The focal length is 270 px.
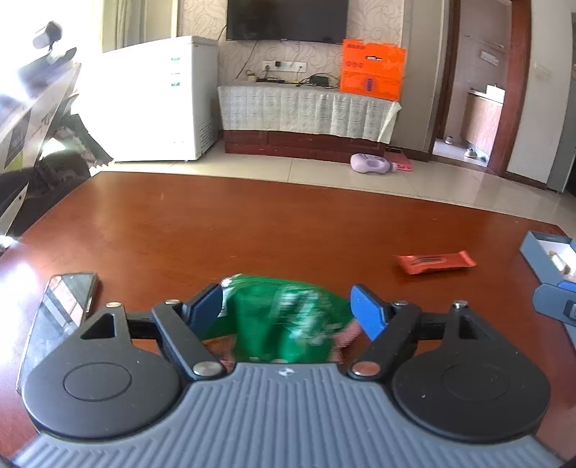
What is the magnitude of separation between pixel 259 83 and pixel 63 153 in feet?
4.74

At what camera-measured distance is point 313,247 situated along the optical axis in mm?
335

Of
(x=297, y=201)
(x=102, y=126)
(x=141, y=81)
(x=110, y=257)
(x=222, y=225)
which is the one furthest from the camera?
(x=102, y=126)

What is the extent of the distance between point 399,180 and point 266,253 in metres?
1.59

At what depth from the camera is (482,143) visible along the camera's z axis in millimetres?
2521

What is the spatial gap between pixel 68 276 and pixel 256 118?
5.532ft

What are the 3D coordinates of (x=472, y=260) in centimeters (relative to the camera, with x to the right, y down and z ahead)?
(26.1, 5.3, 31.3)

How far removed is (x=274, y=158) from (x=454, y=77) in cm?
283.7

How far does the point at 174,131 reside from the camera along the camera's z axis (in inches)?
62.19

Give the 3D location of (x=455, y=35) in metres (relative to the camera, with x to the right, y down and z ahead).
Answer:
(2.154, -2.424, 2.276)

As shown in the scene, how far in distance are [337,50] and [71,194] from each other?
2.03 metres

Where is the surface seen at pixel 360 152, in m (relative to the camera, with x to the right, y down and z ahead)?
(0.507, -0.498, 1.800)

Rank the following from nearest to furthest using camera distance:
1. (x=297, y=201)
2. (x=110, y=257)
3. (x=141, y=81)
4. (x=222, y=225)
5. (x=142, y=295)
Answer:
(x=142, y=295) < (x=110, y=257) < (x=222, y=225) < (x=297, y=201) < (x=141, y=81)

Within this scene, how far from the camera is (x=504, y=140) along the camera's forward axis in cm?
196.0

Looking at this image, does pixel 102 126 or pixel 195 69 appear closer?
pixel 195 69

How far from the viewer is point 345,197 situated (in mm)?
452

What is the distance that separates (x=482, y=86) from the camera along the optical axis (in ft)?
8.50

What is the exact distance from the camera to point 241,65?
6.114 ft

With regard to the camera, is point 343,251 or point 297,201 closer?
point 343,251

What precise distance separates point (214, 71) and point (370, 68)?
113.1 cm

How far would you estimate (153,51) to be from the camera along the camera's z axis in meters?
1.25

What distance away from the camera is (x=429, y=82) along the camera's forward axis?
1.74 metres

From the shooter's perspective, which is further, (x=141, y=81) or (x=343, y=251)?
(x=141, y=81)
